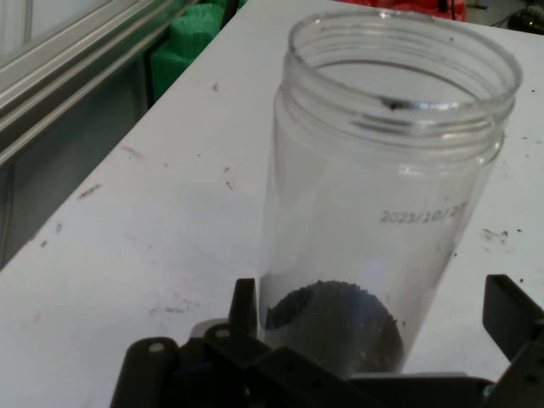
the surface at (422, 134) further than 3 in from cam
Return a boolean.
true

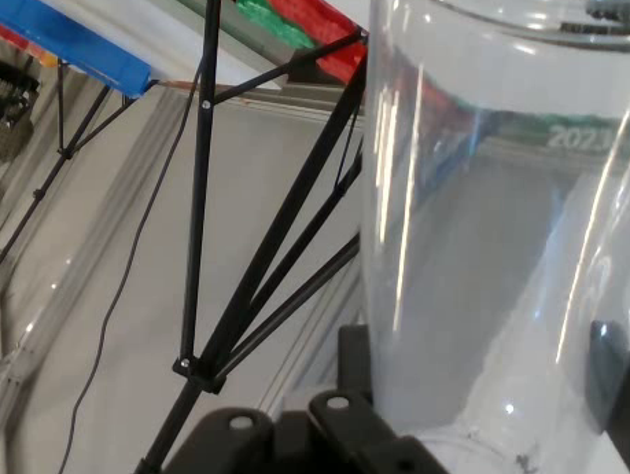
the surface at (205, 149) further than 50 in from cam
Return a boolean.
false

